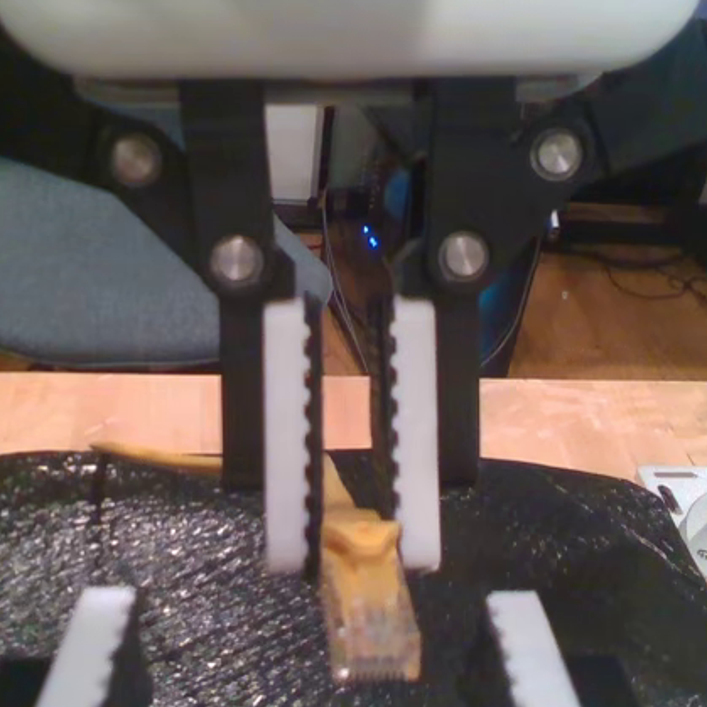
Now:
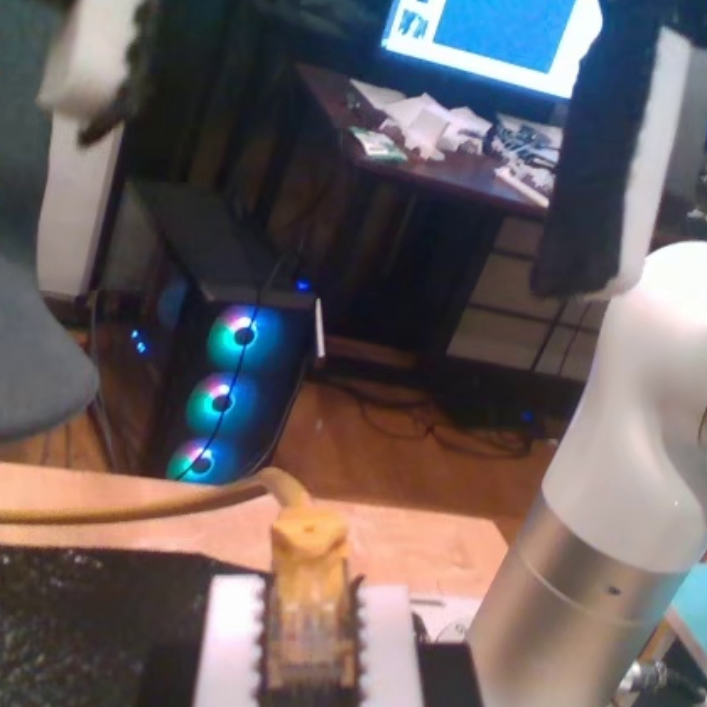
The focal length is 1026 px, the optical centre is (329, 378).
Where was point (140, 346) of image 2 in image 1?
[372, 241]
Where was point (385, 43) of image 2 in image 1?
out of view
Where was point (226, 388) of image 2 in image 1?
hidden
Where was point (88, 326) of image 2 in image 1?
[321, 227]
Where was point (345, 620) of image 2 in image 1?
moved
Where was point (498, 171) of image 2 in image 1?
out of view
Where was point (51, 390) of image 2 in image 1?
hidden
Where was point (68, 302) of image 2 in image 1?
[301, 206]
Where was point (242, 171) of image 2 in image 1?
hidden
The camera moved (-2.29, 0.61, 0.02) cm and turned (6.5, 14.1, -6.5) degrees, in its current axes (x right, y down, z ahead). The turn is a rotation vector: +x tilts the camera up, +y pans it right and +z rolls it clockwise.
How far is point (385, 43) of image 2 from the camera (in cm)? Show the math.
Match in image 1: out of view, so can't triangulate
Depth by eye ≈ 203.0 cm
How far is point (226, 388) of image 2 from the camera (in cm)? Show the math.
Match in image 1: hidden, so can't triangulate
Depth by eye ≈ 169.4 cm
